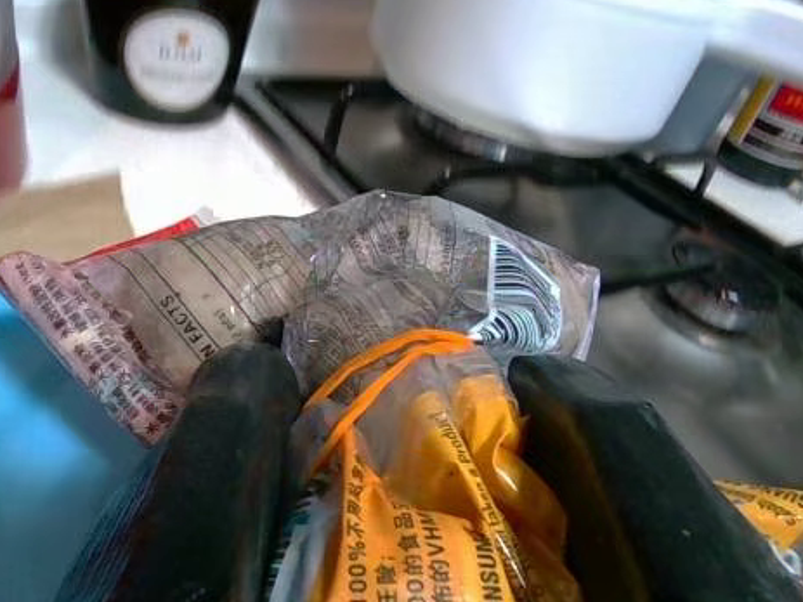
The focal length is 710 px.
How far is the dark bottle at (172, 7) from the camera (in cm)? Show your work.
Physical span ≈ 8.7 cm
Opposite edges: (84, 7), (255, 7)
Apparent span = 255 - 84 = 171 px
Distance from the camera = focal length × physical span / apparent span = 710 × 8.7 / 171 = 36.1 cm
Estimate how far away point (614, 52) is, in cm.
33.7
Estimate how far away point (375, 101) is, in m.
0.460
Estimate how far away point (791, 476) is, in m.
0.264
